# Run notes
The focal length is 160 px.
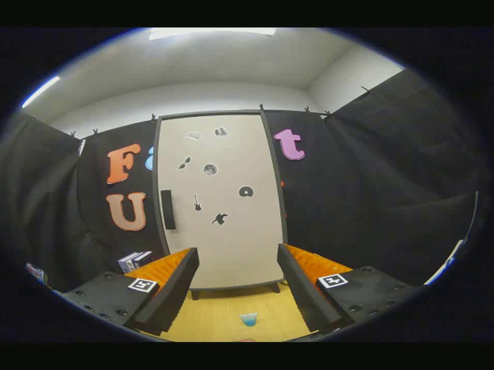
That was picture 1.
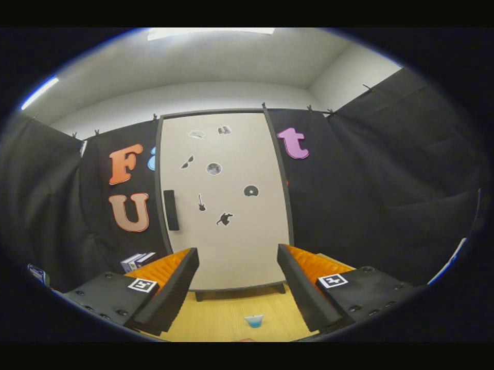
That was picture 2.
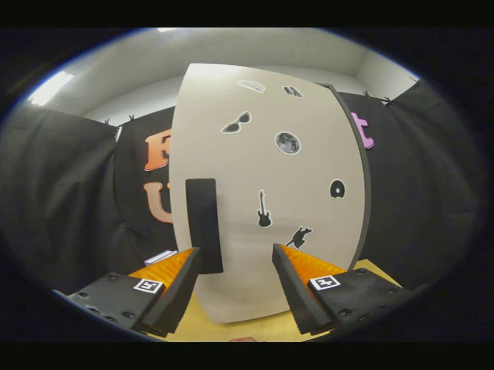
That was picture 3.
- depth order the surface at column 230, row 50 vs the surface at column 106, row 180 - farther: The surface at column 230, row 50.
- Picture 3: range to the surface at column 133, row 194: 83.5 cm.
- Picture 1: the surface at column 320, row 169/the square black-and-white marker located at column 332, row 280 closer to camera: The square black-and-white marker located at column 332, row 280.
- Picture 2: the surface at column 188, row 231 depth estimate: 44.1 cm.
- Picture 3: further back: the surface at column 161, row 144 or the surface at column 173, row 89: The surface at column 173, row 89.
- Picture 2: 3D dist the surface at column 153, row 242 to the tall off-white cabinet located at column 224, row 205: 61.1 cm.
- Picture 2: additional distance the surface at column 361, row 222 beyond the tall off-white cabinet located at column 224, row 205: 41.0 cm.
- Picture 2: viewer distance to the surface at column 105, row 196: 74.3 cm.
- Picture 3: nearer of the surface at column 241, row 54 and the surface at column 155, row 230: The surface at column 155, row 230.
